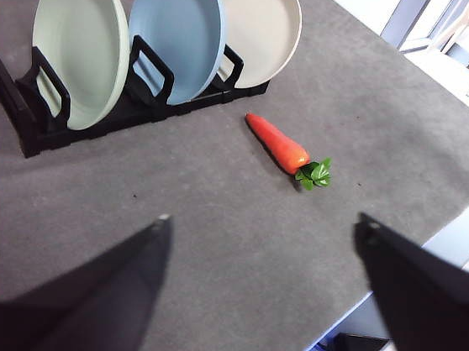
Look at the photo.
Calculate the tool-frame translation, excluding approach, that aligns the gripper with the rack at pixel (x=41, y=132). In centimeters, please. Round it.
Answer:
The in-plane displacement from the gripper axis to the rack at pixel (x=41, y=132) amounts to 27 centimeters to the left and 7 centimeters down.
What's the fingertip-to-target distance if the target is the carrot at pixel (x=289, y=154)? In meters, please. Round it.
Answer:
The straight-line distance between the gripper tips and the carrot at pixel (x=289, y=154) is 0.44 meters.
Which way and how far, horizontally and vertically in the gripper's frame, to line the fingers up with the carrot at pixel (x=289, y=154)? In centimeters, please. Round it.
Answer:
To center the carrot at pixel (x=289, y=154) on the tool axis, the gripper moves 4 centimeters to the right and 13 centimeters down.
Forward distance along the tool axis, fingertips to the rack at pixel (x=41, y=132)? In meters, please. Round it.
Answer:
The forward distance from the fingertips along the approach axis to the rack at pixel (x=41, y=132) is 0.32 meters.
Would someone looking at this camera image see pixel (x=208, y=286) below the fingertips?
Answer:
Yes.
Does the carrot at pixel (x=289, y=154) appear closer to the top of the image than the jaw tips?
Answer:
Yes.
